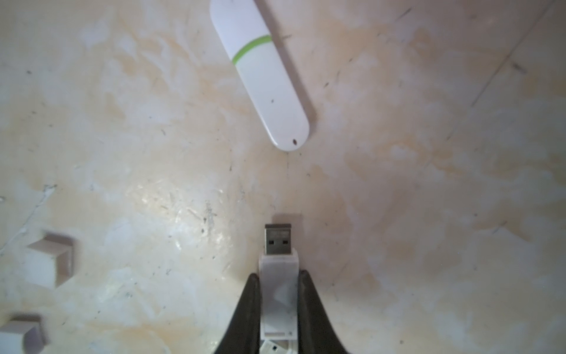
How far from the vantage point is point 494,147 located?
84mm

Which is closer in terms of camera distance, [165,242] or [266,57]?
[266,57]

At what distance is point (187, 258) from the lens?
0.322ft

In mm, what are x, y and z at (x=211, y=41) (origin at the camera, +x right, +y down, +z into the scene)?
(-26, -48, 79)

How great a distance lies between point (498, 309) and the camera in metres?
0.10

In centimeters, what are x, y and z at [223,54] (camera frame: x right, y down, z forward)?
(-2.1, -4.4, 8.0)

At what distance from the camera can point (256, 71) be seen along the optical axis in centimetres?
7.5

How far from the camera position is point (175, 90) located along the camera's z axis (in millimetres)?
83

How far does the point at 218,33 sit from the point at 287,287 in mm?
102

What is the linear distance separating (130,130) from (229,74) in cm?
4.9

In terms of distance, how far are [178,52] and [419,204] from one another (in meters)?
0.12

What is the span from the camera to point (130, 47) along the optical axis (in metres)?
0.08

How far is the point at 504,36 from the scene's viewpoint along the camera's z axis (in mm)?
76

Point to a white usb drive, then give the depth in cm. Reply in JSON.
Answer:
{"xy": [277, 263], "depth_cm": 9.0}

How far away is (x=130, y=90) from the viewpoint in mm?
84

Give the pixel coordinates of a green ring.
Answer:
[250,46]

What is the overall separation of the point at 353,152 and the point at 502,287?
0.322ft

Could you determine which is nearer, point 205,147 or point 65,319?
point 205,147
